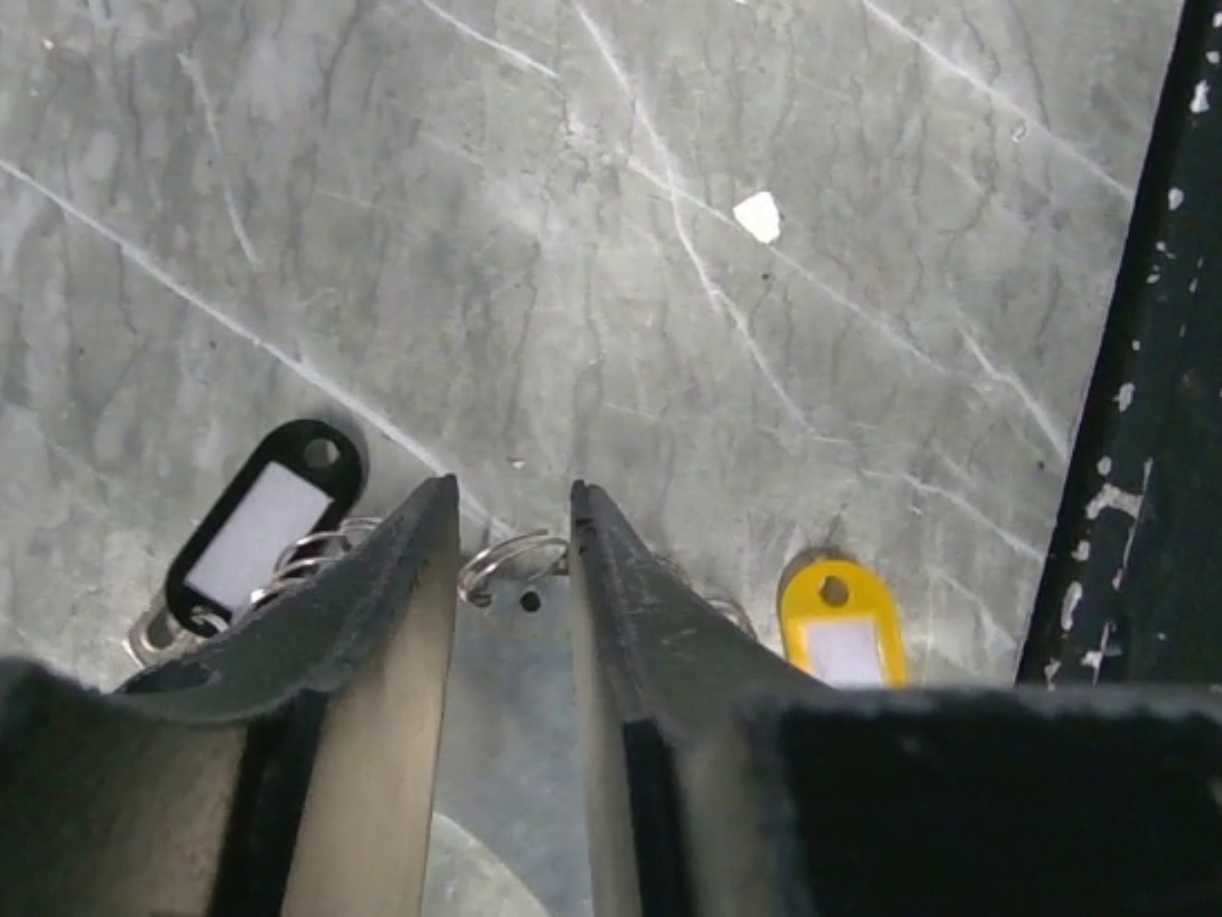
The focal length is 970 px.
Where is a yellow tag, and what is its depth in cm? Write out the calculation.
Pixel: (832, 616)
Edge pixels: (779, 620), (900, 615)
Apparent span = √((900 - 779)² + (620 - 615)²) = 121 px
Physical span ≈ 2.4 cm
Depth = focal length × physical span / apparent span = 970 × 2.4 / 121 = 19.2 cm
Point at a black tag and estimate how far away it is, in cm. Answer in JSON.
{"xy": [264, 523], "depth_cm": 19.3}
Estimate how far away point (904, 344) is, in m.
0.192
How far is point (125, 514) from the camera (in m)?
0.195
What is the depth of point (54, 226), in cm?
19.5
